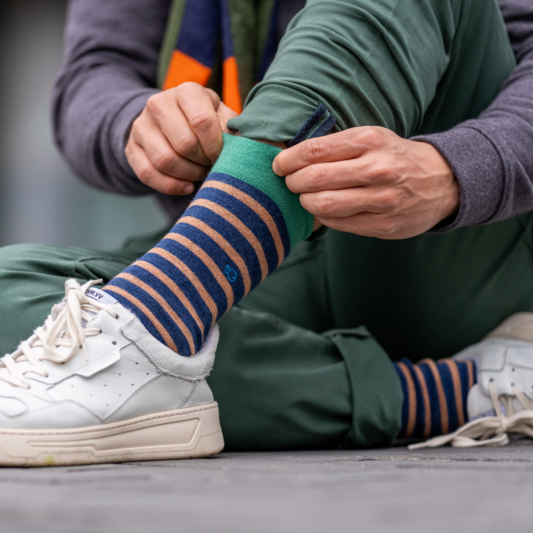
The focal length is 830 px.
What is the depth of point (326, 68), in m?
0.68
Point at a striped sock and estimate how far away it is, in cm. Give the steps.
Pixel: (215, 248)
Endpoints: (148, 329), (279, 150)
Size in the image = sqrt((279 - 148)**2 + (329 - 150)**2) = 222 px
Actual size ~ 17.8 cm
Depth = focal length * actual size / size in the image = 830 * 17.8 / 222 = 66.5 cm
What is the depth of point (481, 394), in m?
0.81
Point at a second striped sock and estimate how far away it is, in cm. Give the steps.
Pixel: (434, 396)
Endpoints: (412, 436), (455, 359)
Size in the image = sqrt((455 - 412)**2 + (436 - 359)**2) = 88 px
Actual size ~ 8.6 cm
Depth = focal length * actual size / size in the image = 830 * 8.6 / 88 = 81.1 cm
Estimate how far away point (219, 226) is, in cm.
66.3
